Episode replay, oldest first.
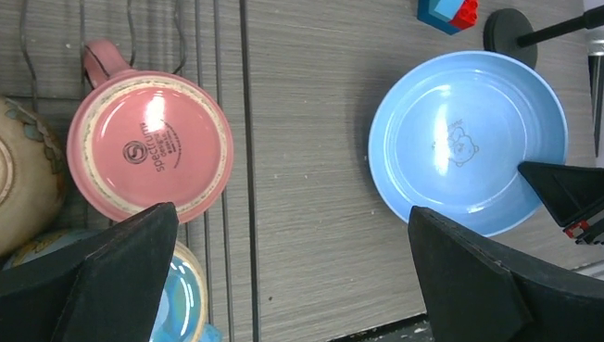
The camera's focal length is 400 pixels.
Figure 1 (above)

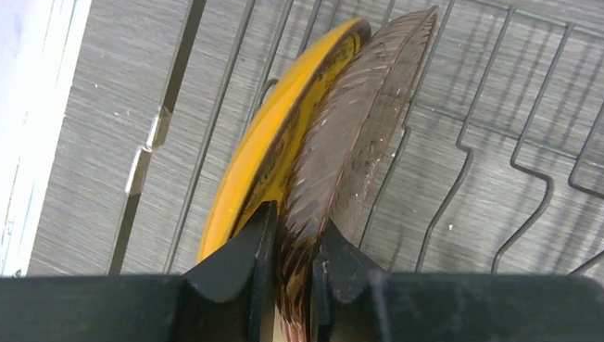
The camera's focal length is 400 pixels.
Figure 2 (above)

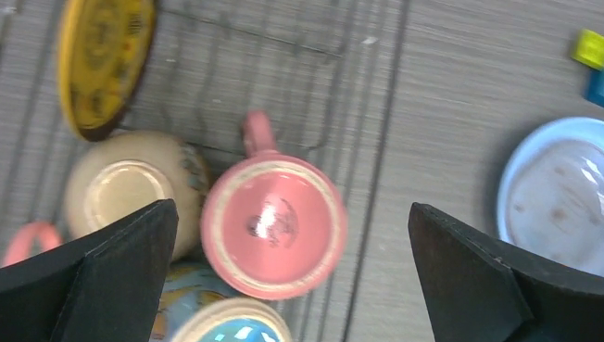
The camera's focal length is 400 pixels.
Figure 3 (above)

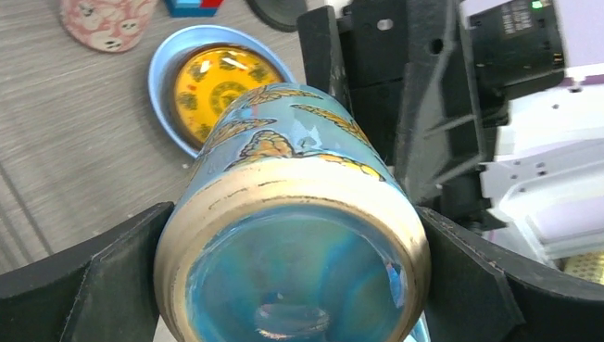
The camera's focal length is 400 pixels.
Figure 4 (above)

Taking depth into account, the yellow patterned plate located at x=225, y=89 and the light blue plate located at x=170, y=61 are 0.072 m apart.
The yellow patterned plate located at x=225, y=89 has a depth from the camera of 0.485 m.
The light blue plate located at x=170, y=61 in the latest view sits 0.449 m from the camera.
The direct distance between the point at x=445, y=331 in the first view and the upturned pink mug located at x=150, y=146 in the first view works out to 0.166 m.
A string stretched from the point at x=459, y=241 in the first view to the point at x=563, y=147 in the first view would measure 0.372 m.
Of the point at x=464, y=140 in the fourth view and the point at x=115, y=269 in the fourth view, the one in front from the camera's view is the point at x=115, y=269 in the fourth view.
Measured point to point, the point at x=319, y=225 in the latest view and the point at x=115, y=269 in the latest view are 0.051 m apart.
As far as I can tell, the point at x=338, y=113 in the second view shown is 0.130 m from the camera.
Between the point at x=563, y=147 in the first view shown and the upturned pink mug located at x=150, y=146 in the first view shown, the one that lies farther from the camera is the point at x=563, y=147 in the first view shown.
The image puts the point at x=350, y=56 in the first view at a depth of 0.451 m.
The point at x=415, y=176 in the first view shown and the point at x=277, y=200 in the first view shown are 0.154 m apart.
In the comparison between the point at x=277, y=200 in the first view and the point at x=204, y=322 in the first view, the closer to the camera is the point at x=204, y=322 in the first view.
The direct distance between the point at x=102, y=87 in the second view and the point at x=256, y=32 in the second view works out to 0.126 m.
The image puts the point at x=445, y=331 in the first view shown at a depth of 0.114 m.
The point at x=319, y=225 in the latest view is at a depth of 0.106 m.
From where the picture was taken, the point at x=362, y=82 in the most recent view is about 0.215 m away.
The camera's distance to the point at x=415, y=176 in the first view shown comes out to 0.437 m.
